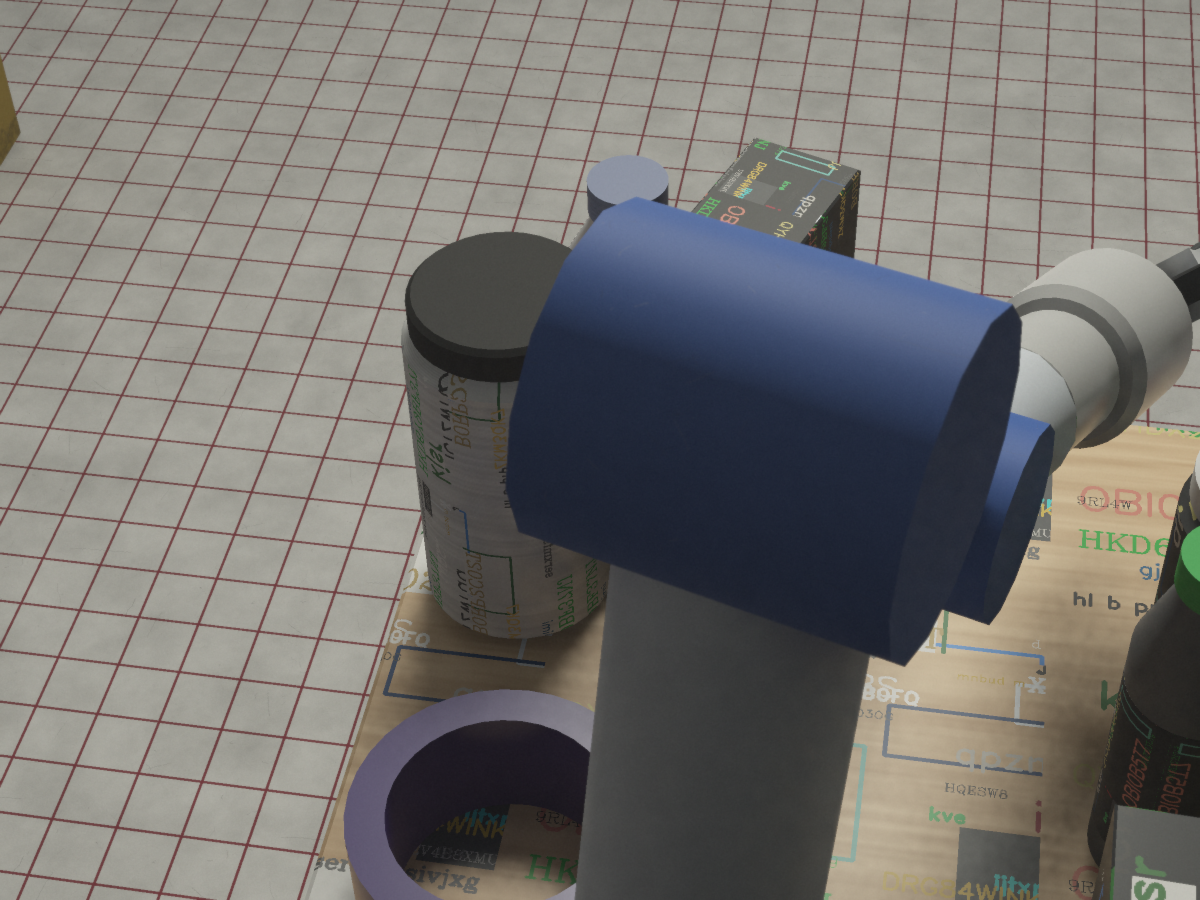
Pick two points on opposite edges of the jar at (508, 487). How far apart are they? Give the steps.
True span: about 15.7 cm
Edges: (478, 234), (526, 637)
Apparent span = sqrt((526 - 478)^2 + (637 - 234)^2) = 406 px
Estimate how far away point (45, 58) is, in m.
2.193
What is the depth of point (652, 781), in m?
0.378
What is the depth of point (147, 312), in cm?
190.5
